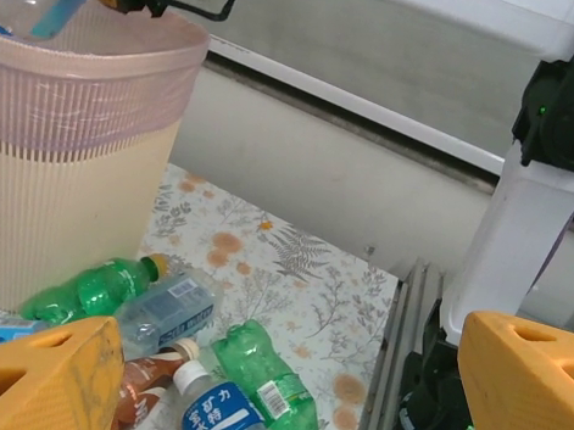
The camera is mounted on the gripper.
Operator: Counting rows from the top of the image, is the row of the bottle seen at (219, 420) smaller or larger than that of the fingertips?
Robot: Larger.
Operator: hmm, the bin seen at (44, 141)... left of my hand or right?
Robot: Left.
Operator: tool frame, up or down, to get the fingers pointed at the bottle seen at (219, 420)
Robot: Down.
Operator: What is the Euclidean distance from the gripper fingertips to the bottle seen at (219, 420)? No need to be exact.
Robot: 36 centimeters.
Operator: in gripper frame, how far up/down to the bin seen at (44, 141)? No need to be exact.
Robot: Down 9 centimeters.
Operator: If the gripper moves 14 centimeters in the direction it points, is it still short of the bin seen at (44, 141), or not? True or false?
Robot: True.
